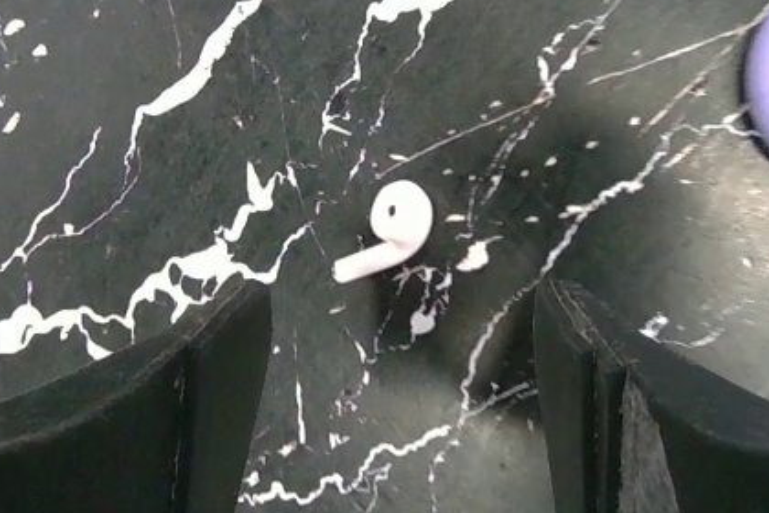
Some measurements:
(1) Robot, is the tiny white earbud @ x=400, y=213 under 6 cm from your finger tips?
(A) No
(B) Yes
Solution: (B)
